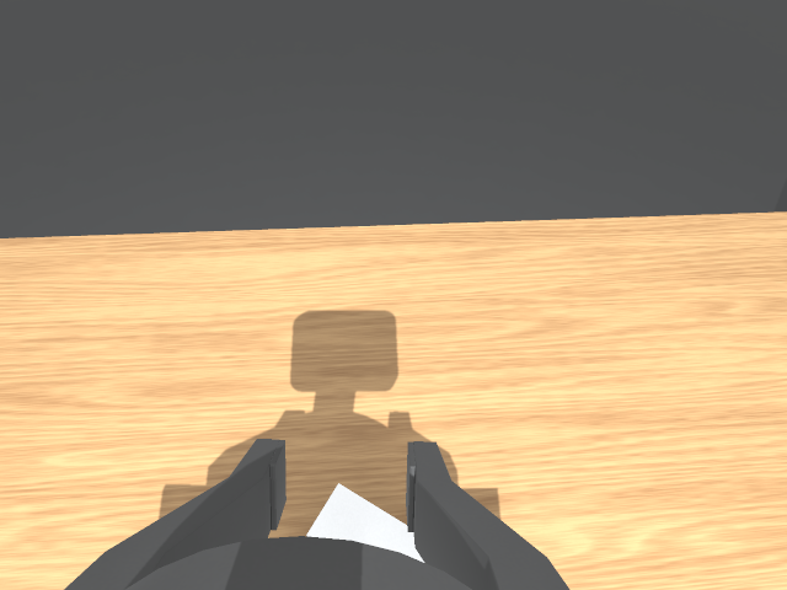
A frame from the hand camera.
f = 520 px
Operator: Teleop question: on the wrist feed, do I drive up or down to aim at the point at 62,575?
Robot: To line up on the point at 62,575, the camera view shows the gripper should go down.
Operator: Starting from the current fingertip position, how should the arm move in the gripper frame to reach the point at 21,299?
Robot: The TCP reaches the point at 21,299 after a tool-frame translation of 0.180m left, 0.027m up and 0.128m forward.
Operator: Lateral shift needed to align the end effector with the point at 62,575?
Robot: Centering the tool tip on the point at 62,575 calls for a sideways translation of 0.115m left.
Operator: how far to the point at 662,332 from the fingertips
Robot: Straight-line range from the fingertips to the point at 662,332: 0.202m.
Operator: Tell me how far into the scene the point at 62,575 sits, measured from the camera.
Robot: The depth of the point at 62,575 is 0.203m.
